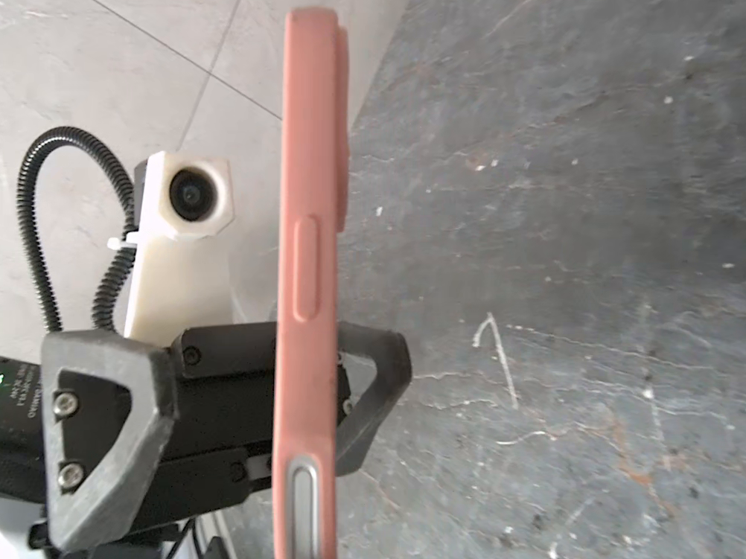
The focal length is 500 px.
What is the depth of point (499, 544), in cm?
29.7
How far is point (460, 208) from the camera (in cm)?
42.1
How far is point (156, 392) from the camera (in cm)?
12.3
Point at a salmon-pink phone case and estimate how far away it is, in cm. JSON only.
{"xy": [314, 79], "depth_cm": 9.6}
